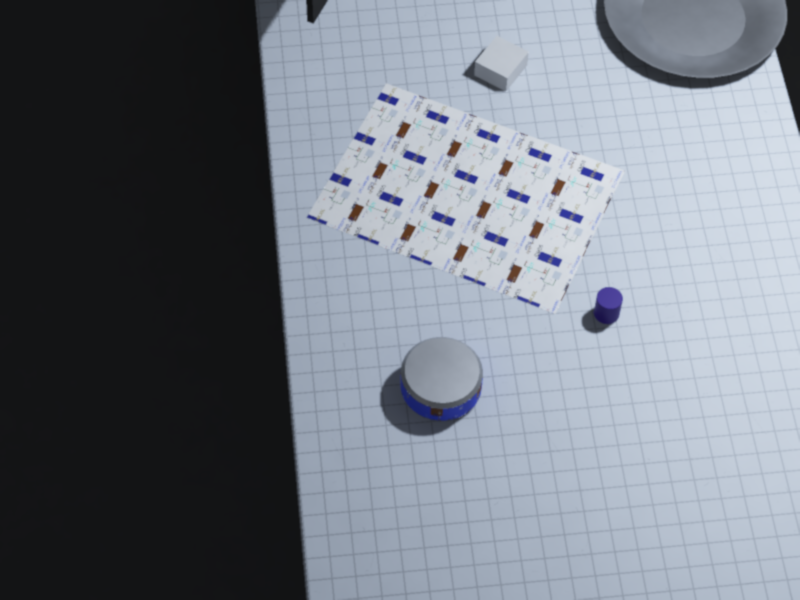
* **the spot at (479, 134) depth (from camera):** 6.9 ft
* **the can at (441, 378) distance from lens:** 6.2 ft
* **the cylinder at (608, 305) depth:** 6.3 ft
* **depth at the block at (501, 63):** 6.9 ft
* **3D distance between the can at (441, 378) and the block at (501, 63):** 1.4 ft
* **lens-to-spot at (395, 161) distance:** 6.8 ft
* **distance camera to the spot at (371, 223):** 6.6 ft
